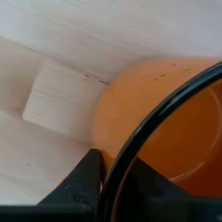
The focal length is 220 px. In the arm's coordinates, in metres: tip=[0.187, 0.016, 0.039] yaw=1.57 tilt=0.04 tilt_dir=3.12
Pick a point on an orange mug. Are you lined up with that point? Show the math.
Orange mug: at (187, 127)
Where the gripper would land: (106, 158)
Error right in the picture ≈ 0.060 m
Error up in the picture ≈ 0.000 m
Picture right, in the arm's axes = (cos(yaw), sin(yaw)) = (cos(1.57), sin(1.57)) = (0.001, 1.000)
Picture up, in the arm's axes = (-sin(yaw), cos(yaw)) = (-1.000, 0.001)
Move = error right · picture right + error up · picture up = 0.060 · (0.001, 1.000) + 0.000 · (-1.000, 0.001) = (0.000, 0.060) m
New position = tip + move = (0.187, 0.016) + (0.000, 0.060) = (0.187, 0.076) m
Distance to move = √(0.000² + 0.060²) = 0.060 m
Lined up (within 0.02 m)? 0.060 ≥ 0.02, so no
